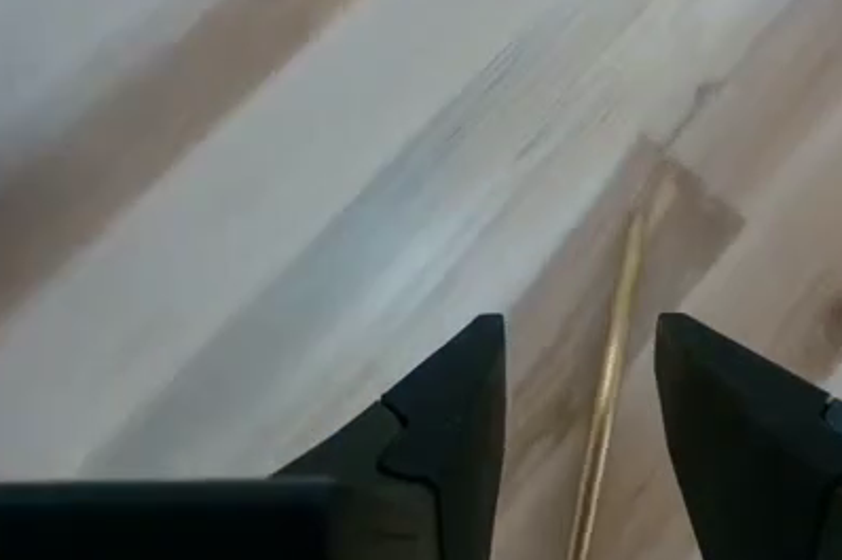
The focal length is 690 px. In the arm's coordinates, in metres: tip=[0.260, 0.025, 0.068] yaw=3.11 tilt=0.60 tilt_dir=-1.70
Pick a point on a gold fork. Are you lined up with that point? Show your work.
Gold fork: at (612, 334)
Spot straight below the gripper: (539, 370)
Offset right in the image: about 0.020 m
Offset up in the image: about 0.010 m
Image right, in the arm's axes = (cos(yaw), sin(yaw)) = (cos(3.11), sin(3.11)) = (-1.000, 0.032)
Image up, in the arm's axes = (-sin(yaw), cos(yaw)) = (-0.032, -1.000)
Move = offset right * image right + offset up * image up = 0.020 * (-1.000, 0.032) + 0.010 * (-0.032, -1.000) = (-0.020, -0.009) m
Goal = tip + move = (0.260, 0.025) + (-0.020, -0.009) = (0.240, 0.016) m
Distance to move = sqrt((-0.020)^2 + (-0.009)^2) = 0.022 m
Lined up (within 0.02 m)? 0.022 >= 0.02, so no
